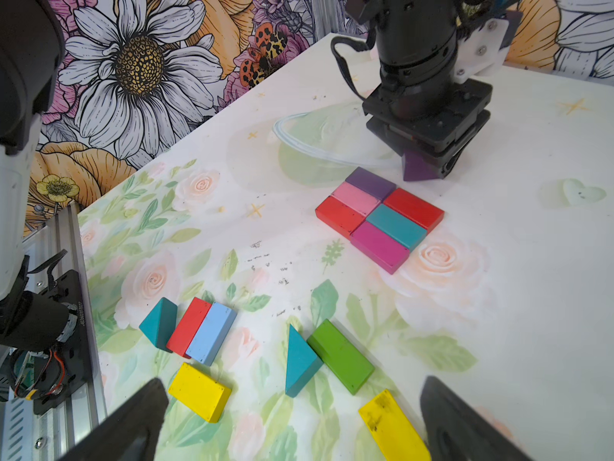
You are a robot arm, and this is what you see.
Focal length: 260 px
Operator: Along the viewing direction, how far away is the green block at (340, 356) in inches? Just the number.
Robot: 9
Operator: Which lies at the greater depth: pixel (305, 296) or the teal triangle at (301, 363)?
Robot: pixel (305, 296)
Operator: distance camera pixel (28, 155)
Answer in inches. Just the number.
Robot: 7
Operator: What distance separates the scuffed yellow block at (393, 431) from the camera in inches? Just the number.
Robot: 8
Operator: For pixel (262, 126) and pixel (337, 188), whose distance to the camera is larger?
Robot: pixel (262, 126)
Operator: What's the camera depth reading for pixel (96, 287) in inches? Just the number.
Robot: 15
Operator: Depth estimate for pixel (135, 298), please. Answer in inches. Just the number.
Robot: 14
